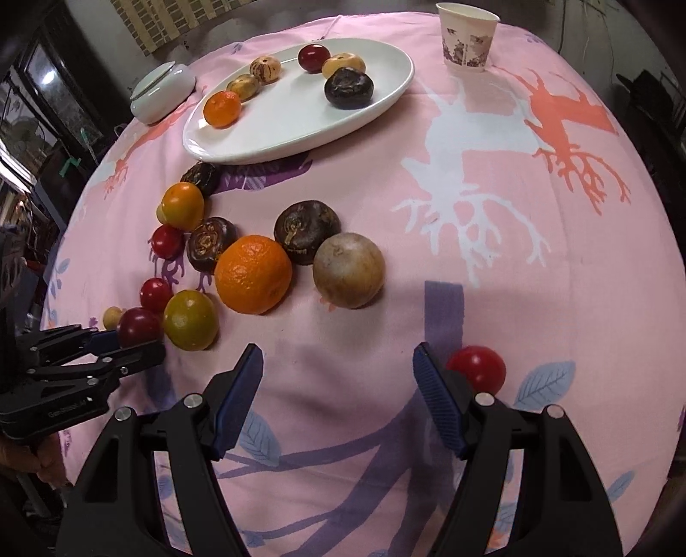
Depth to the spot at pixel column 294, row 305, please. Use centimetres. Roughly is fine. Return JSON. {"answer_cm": 16}
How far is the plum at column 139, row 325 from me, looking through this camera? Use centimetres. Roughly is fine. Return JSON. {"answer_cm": 15}
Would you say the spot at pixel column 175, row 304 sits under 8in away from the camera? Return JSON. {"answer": true}
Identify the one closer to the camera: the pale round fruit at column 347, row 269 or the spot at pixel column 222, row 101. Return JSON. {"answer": "pale round fruit at column 347, row 269"}
